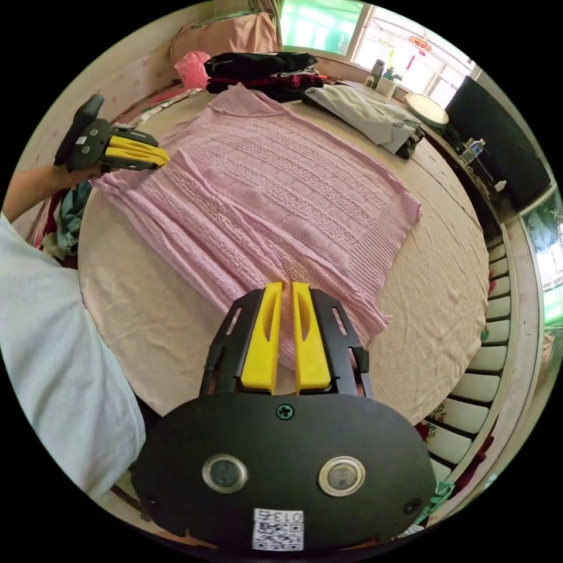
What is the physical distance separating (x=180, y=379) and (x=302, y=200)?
0.896 ft

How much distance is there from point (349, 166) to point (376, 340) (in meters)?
0.295

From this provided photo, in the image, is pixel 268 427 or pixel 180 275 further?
pixel 180 275

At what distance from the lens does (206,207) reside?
0.179 metres

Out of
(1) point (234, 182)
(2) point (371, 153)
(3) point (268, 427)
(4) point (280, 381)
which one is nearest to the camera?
(3) point (268, 427)

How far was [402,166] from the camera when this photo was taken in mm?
275

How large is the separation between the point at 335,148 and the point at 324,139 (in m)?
0.039

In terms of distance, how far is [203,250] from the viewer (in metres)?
0.171

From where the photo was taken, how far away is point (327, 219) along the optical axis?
20.2cm

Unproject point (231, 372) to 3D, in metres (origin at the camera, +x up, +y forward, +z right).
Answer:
(-0.037, 0.061, -0.021)

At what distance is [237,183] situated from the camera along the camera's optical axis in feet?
0.663

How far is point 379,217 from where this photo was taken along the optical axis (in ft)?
0.719

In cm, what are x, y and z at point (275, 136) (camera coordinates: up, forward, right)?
(28.5, 24.0, -1.3)

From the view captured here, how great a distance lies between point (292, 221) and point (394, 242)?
0.529ft

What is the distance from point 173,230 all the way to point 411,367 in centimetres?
37.2

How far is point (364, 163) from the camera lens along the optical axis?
24.8cm

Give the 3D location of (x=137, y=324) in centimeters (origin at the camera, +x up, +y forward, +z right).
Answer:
(-5.0, 15.8, -18.6)

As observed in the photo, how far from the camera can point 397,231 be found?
21.8 centimetres

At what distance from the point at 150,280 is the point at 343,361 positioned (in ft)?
0.746

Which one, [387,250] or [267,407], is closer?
[267,407]

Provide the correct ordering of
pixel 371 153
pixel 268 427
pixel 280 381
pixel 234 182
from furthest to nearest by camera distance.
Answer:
1. pixel 371 153
2. pixel 234 182
3. pixel 280 381
4. pixel 268 427

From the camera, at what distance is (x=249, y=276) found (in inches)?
6.54

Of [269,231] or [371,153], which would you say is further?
[371,153]
